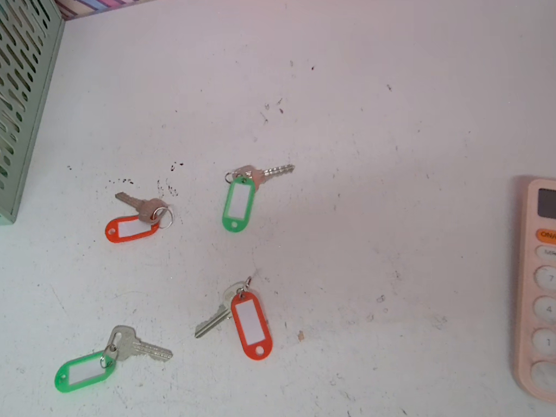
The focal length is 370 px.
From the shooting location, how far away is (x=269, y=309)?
0.921ft

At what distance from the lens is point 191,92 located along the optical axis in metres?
0.376

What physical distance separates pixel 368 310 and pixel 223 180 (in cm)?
15.6

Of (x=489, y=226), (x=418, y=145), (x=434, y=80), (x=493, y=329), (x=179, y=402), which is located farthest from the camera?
(x=434, y=80)

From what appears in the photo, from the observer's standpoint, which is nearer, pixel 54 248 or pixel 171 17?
pixel 54 248

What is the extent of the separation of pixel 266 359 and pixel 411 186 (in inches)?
6.93

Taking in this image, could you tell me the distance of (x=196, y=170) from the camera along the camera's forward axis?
1.099 feet

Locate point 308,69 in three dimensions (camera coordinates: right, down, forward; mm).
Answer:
(25, -125, 385)

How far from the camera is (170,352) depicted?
0.263 metres

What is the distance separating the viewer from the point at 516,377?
26.3cm

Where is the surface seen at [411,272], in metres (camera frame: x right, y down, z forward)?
(0.096, 0.046, 0.296)

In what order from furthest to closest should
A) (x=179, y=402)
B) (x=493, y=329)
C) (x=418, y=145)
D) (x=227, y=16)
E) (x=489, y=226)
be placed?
(x=227, y=16) → (x=418, y=145) → (x=489, y=226) → (x=493, y=329) → (x=179, y=402)

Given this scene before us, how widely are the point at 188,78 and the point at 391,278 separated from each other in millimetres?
266

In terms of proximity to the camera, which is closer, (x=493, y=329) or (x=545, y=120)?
(x=493, y=329)

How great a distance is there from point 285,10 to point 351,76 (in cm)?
11.1

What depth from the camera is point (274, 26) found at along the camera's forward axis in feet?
1.354

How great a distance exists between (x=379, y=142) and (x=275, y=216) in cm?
11.0

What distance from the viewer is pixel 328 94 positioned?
37.1 cm

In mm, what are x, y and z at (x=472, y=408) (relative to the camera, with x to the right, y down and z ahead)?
(122, 122, 256)

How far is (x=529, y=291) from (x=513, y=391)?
6.3 centimetres

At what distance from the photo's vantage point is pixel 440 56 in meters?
0.389

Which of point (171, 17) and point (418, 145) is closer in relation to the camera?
point (418, 145)

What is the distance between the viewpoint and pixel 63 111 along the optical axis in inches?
14.42
